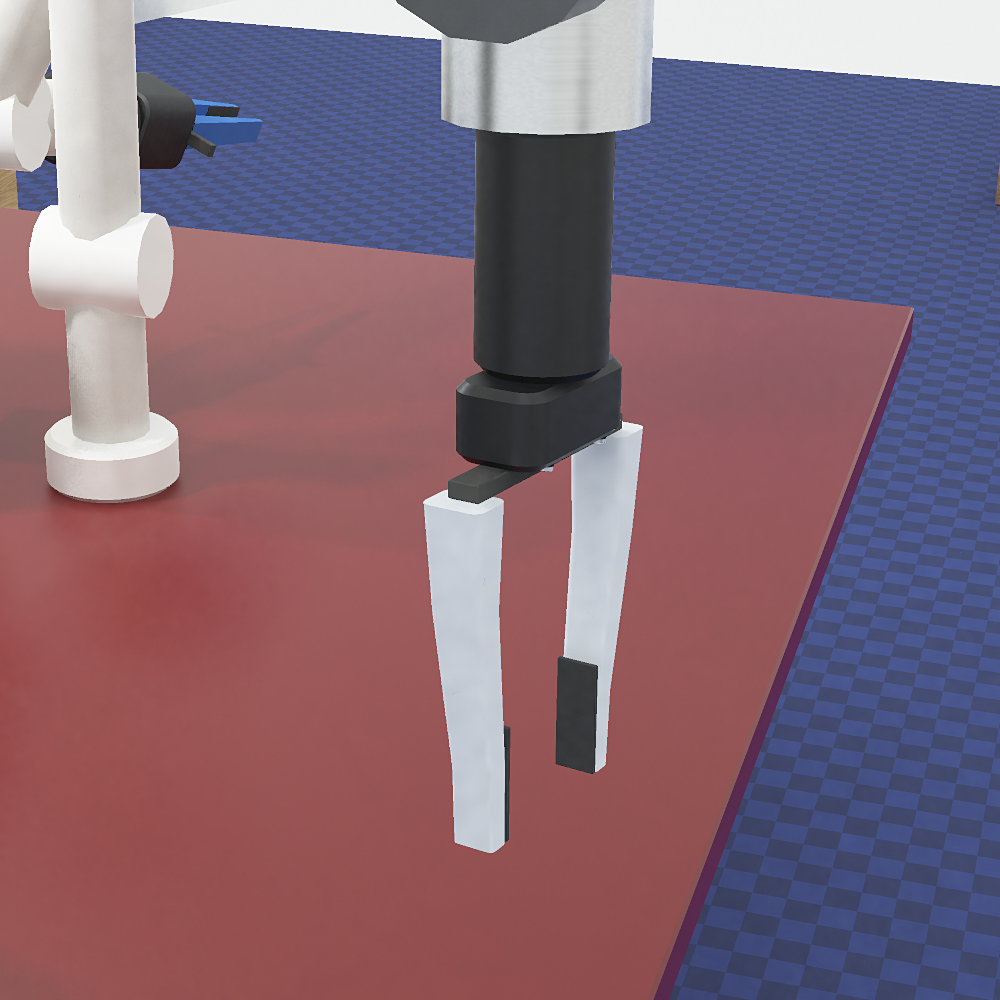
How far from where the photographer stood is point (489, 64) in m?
0.617

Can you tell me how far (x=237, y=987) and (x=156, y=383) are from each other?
0.735m

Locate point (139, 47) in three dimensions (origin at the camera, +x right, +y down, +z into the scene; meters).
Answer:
(-0.942, -1.182, 5.620)

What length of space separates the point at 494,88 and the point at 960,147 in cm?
439.5

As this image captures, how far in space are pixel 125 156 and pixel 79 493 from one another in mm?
216

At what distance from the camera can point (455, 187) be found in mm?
4427

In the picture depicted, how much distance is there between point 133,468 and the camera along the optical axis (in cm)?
135.8

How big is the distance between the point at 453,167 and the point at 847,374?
119.67 inches

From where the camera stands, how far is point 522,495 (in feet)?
4.571

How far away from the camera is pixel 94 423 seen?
136.0 centimetres

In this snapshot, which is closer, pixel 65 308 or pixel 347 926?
pixel 347 926

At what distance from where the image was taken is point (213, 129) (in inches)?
60.24

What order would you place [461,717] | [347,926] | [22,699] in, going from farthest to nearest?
1. [22,699]
2. [347,926]
3. [461,717]

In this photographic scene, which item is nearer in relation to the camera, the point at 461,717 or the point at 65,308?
the point at 461,717

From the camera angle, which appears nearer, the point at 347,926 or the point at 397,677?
the point at 347,926

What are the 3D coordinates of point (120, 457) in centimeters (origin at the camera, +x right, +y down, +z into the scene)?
(-23.9, -2.7, 135.3)

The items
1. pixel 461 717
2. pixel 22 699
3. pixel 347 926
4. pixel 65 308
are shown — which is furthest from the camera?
pixel 65 308

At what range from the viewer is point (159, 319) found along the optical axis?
5.573ft

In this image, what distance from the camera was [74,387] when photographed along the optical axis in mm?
1360

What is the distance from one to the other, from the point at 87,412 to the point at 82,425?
11 mm

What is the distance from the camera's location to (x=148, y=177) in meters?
4.444

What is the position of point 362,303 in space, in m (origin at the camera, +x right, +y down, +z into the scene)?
(-0.112, -0.160, 1.747)

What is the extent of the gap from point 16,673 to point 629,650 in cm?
33.4
